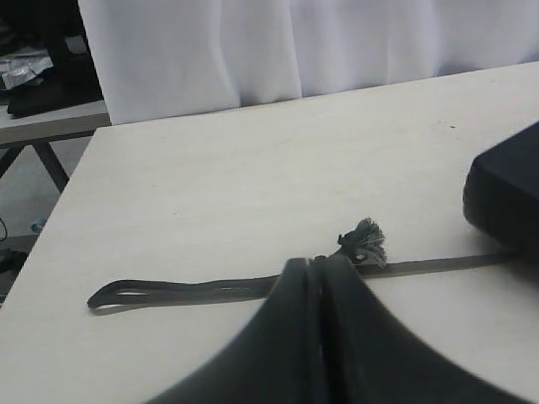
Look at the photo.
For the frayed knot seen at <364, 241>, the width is 1.5 in.
